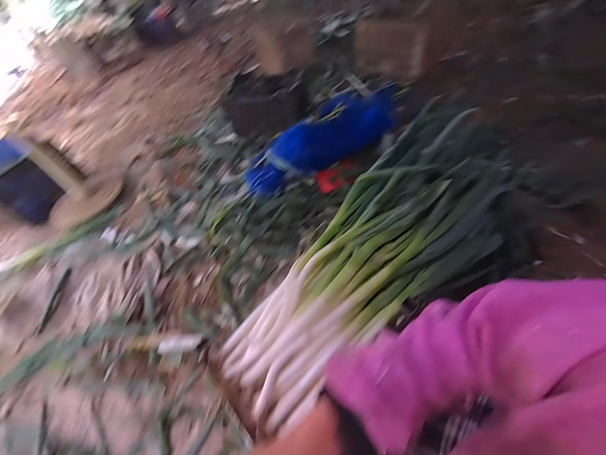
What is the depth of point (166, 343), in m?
0.917
